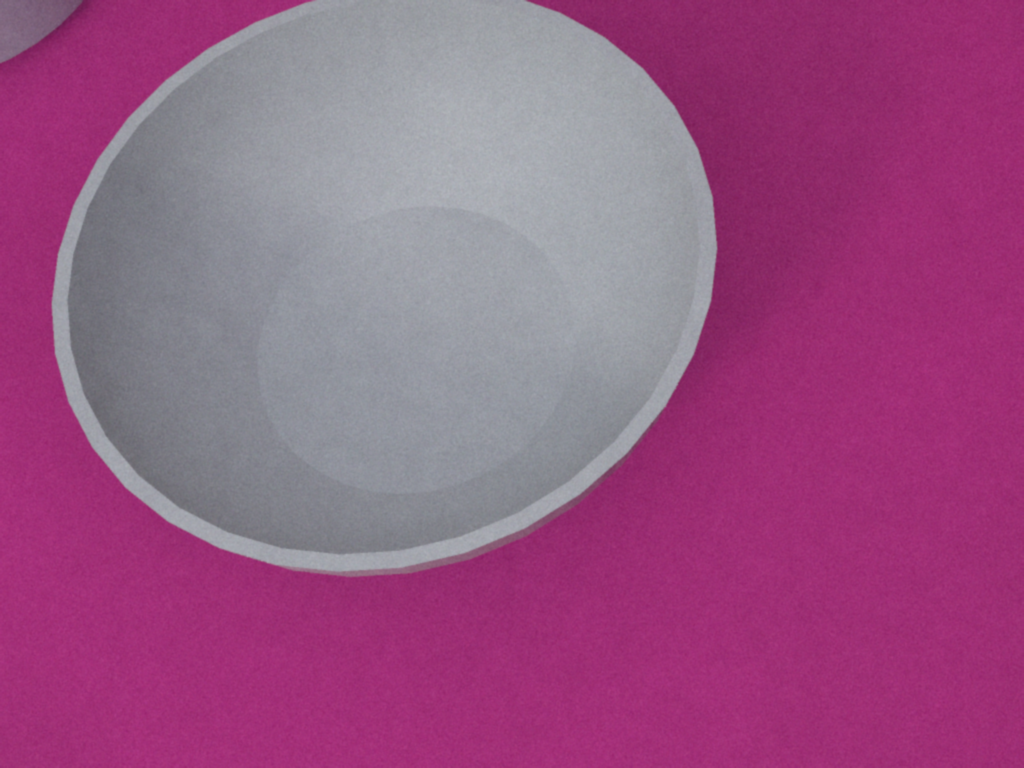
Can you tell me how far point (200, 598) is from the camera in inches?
12.12

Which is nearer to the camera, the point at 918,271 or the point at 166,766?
the point at 166,766

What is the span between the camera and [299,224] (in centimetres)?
33.4

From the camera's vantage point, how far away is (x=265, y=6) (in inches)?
14.65

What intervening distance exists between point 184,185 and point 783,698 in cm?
15.6

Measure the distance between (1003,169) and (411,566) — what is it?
155mm

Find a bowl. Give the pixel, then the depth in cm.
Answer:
[384, 282], 32.9 cm

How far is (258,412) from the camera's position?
318 mm

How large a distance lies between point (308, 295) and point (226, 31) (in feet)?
0.26

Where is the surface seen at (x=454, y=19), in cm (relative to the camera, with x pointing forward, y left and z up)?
(31.6, 1.2, 7.4)

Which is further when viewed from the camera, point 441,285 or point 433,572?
point 441,285

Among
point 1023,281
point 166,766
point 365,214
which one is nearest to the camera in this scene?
point 166,766

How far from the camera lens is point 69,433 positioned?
1.077 feet

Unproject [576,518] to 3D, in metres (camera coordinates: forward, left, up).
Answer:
(0.305, -0.013, -0.026)

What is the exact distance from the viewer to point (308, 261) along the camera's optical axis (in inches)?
13.14

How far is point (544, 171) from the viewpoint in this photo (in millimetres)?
325

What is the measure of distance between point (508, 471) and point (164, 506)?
6.8cm

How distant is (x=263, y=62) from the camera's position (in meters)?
0.32
